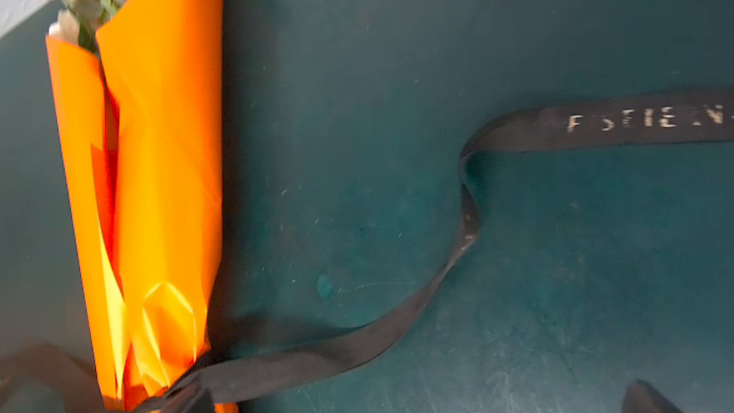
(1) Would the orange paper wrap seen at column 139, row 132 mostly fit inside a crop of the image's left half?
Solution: Yes.
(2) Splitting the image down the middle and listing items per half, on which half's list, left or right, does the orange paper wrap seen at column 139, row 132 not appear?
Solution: Right.
